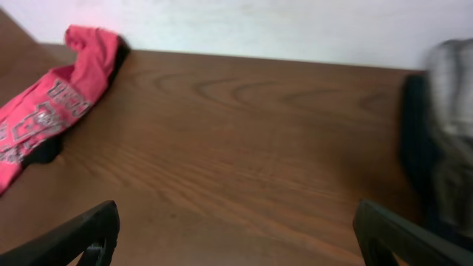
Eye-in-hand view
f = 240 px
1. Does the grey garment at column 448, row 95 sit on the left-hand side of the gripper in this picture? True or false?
false
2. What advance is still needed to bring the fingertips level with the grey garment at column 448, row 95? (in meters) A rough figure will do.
approx. 0.22 meters
